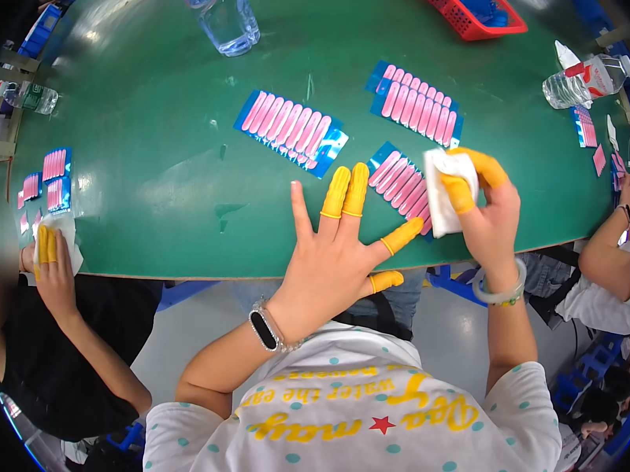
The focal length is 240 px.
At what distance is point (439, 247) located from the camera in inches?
10.39

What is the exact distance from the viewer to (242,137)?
25.5 centimetres

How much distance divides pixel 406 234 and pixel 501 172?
114 mm

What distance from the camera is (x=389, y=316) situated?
0.423m

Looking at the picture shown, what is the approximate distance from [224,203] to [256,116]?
10.8 centimetres

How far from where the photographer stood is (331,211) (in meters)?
0.223

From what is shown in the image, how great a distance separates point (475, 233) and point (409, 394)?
16.8 centimetres

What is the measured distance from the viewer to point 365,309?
1.403 feet

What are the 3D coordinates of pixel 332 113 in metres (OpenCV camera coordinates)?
(0.019, -0.139, 0.248)

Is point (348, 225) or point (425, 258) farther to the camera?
point (425, 258)

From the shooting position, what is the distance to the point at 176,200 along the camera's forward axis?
0.267m

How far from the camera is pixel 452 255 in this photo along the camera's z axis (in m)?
0.263

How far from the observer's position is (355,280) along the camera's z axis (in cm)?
23.2

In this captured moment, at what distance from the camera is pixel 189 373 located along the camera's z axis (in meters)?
0.261

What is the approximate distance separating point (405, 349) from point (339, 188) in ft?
0.937

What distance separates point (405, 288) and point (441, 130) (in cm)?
31.4

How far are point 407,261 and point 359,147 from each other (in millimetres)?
142

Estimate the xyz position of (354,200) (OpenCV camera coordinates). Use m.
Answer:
(0.037, -0.033, 0.227)

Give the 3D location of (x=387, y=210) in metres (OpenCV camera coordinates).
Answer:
(0.080, -0.028, 0.258)
